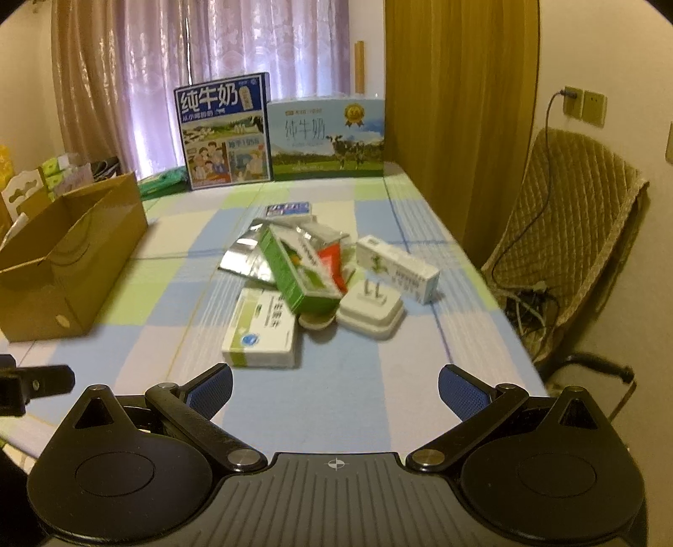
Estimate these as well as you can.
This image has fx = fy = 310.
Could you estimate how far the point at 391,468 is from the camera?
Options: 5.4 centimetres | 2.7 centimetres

5.4 centimetres

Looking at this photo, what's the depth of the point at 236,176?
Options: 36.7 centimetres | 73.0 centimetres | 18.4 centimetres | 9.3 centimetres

73.0 centimetres

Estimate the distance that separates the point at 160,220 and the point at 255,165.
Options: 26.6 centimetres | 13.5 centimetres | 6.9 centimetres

26.6 centimetres

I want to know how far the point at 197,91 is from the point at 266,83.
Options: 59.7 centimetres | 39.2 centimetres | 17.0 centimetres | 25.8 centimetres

17.0 centimetres

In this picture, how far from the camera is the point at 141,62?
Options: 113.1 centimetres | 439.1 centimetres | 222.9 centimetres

113.1 centimetres

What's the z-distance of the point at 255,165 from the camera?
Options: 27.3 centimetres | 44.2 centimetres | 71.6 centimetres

71.6 centimetres

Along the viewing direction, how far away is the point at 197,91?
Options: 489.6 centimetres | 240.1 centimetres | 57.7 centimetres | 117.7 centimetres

57.7 centimetres

